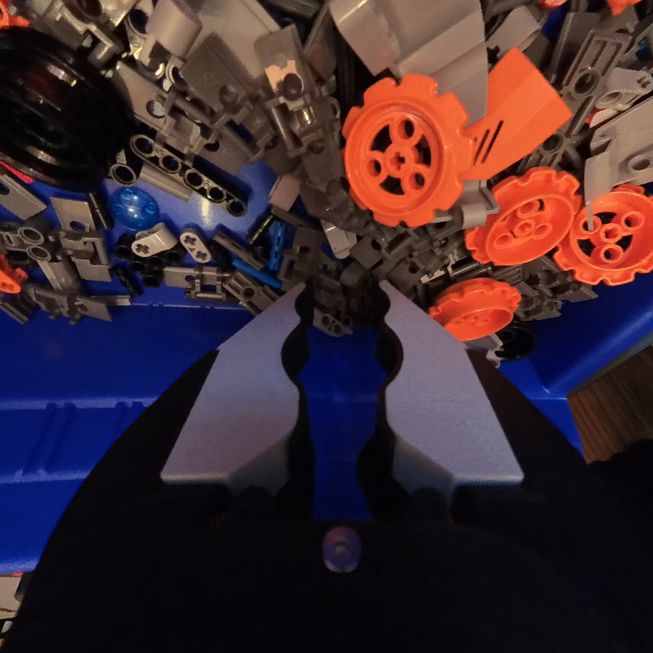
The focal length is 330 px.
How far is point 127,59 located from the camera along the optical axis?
0.09m

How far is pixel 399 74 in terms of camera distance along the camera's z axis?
87 mm

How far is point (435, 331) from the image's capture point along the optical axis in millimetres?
99

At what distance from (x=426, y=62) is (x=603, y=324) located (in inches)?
5.42

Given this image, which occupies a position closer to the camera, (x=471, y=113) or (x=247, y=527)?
(x=247, y=527)

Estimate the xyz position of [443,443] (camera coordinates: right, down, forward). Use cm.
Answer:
(2.5, 2.4, 6.8)

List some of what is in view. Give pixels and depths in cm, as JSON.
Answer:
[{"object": "orange gear wheel", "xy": [474, 309], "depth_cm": 12.8}, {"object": "blue bin", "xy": [76, 371], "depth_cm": 14.4}]

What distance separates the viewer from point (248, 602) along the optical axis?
0.150ft

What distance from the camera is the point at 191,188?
0.381 feet

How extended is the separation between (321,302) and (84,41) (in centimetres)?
10.9

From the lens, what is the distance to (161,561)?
0.05m

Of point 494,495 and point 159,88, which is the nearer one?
point 494,495

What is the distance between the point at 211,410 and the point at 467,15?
114 mm

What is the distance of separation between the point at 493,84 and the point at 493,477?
0.10 meters

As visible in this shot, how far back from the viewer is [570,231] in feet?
0.40

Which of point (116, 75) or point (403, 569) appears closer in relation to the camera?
point (403, 569)

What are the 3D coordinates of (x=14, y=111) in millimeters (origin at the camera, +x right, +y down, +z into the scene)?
(-77, -54, 86)

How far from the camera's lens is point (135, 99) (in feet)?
0.30
